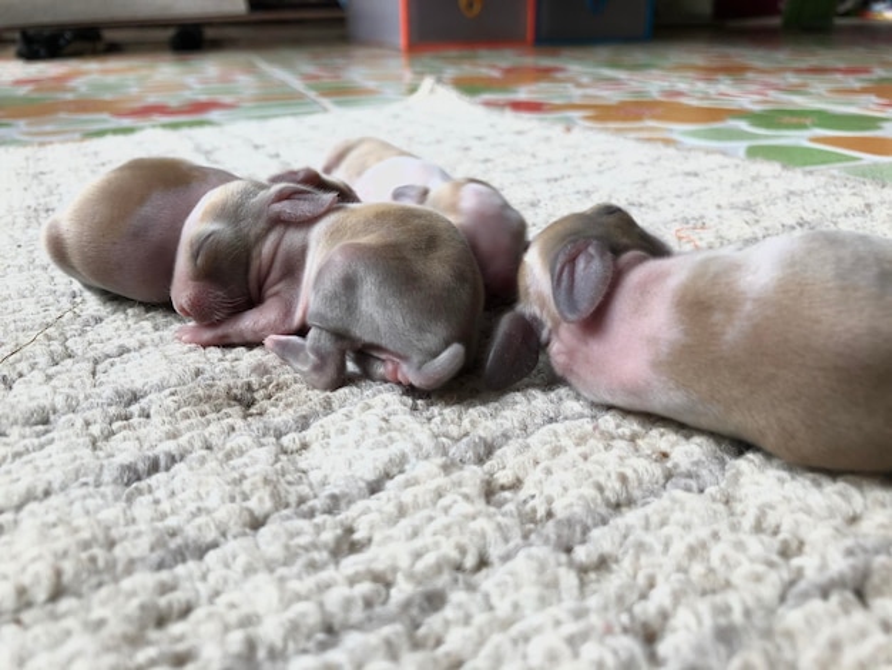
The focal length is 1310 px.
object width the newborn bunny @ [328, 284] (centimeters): 4.4
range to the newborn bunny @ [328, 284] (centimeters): 31.2
